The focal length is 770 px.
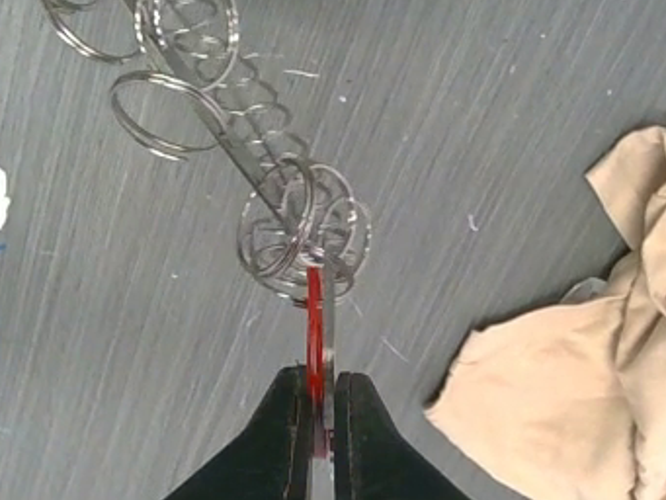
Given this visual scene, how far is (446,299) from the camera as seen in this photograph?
463mm

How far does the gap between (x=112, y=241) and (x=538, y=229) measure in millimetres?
243

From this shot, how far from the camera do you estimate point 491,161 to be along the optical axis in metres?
0.422

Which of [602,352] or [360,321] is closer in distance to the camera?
[360,321]

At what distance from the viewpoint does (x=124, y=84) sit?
1.132 feet

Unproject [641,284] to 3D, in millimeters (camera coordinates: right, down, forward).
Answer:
(186, 21, 460)

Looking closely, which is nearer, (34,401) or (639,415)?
(34,401)

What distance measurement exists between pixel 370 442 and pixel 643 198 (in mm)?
402

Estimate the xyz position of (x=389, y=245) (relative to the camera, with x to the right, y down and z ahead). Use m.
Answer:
(0.032, -0.002, 0.430)

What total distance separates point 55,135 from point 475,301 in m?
0.260

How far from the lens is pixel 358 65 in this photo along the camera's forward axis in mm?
372

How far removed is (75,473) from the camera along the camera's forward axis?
1.469 feet

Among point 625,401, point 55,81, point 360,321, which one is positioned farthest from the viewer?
point 625,401

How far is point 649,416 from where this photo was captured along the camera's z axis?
0.471 metres

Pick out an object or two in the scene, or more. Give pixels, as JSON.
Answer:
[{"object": "red key tag", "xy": [315, 325]}]

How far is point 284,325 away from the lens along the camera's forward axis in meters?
0.437

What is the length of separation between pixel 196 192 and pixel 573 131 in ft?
0.687

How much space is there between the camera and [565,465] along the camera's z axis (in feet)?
1.711
